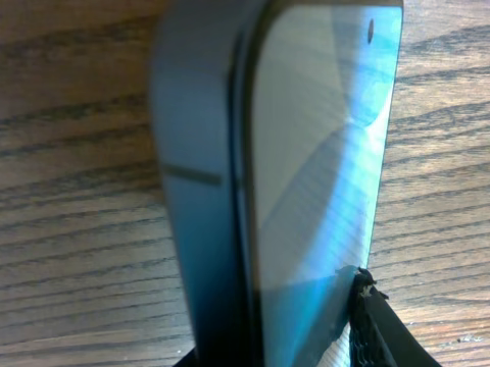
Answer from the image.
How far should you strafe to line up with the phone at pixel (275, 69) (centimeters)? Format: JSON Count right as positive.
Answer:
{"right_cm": -0.3}
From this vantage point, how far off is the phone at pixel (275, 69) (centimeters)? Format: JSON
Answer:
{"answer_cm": 7.1}
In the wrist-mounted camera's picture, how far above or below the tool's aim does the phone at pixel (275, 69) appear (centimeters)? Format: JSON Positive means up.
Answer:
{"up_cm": 6.3}
